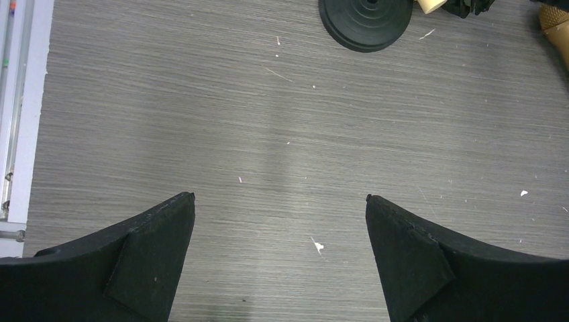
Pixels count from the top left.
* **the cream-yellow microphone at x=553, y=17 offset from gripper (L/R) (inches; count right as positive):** 12.8
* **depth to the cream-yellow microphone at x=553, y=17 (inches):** 13.5
